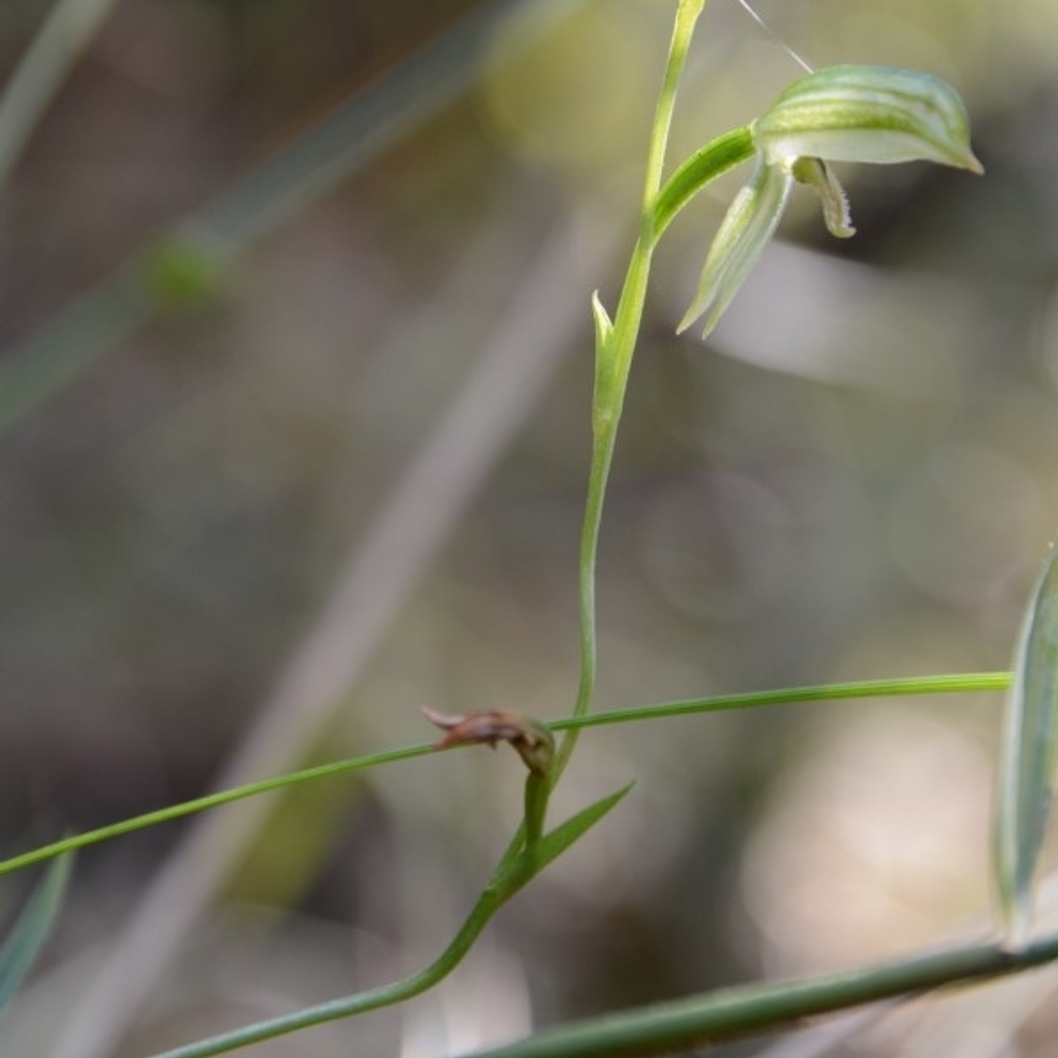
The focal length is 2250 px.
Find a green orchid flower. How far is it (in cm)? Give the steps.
Pixel: (808, 155)
Edges: (680, 322), (939, 80)
Span in pixels = √((939 − 680)² + (322 − 80)²) = 354 px
Actual span ≈ 2.5 cm
Depth = focal length × actual span ÷ span in pixels = 2250 × 2.5 ÷ 354 = 15.9 cm
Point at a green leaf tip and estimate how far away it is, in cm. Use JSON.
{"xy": [1035, 728], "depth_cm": 13.8}
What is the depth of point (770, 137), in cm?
16.0
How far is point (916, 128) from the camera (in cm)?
15.8
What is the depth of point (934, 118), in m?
0.157
